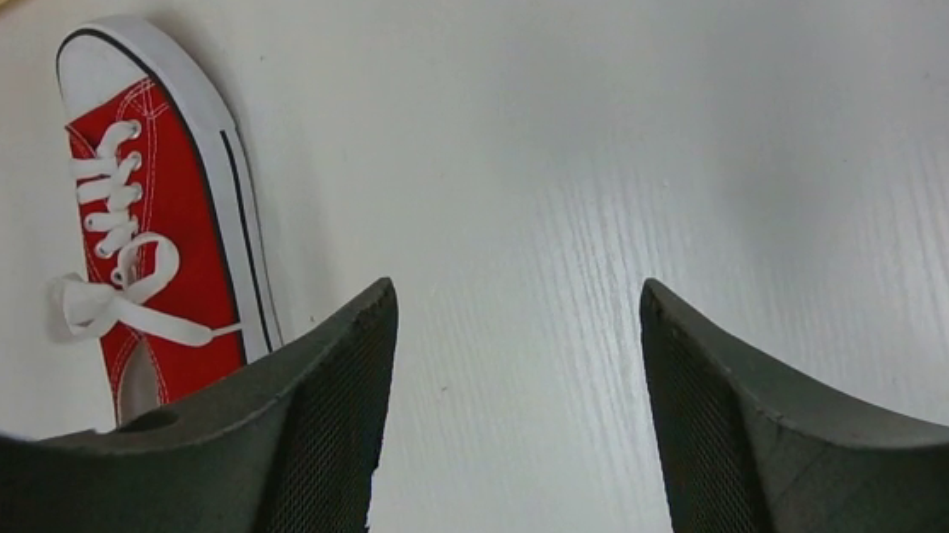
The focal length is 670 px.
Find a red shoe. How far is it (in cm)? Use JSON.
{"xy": [176, 302], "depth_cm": 31.3}
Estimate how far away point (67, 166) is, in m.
0.42
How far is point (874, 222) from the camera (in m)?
0.23
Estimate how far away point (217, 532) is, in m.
0.06
